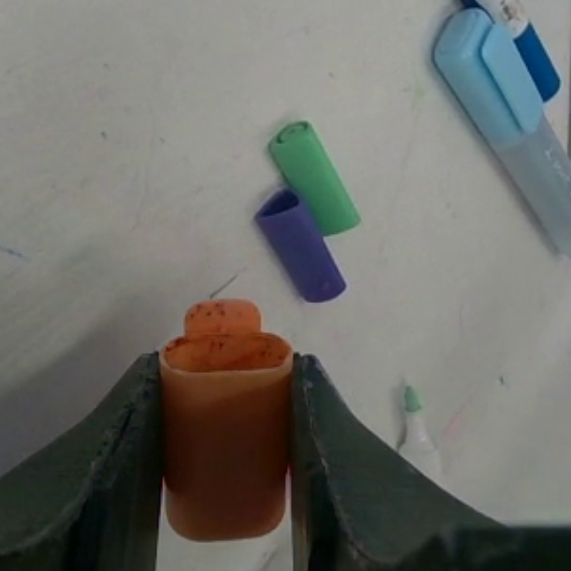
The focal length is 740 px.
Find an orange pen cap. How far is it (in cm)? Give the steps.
Location: (227, 432)
Opposite edges: (226, 299), (226, 539)
Span in the image = 539 - 299 = 240 px
True span ≈ 4.4 cm
Depth = focal length × true span / span in the image = 740 × 4.4 / 240 = 13.6 cm
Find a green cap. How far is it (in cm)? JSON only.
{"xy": [314, 174], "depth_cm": 18.9}
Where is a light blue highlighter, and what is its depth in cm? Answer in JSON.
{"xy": [517, 131], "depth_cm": 24.3}
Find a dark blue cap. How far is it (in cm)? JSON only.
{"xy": [299, 246], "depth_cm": 18.8}
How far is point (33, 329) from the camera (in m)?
0.150
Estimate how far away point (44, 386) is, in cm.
15.3
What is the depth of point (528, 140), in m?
0.249
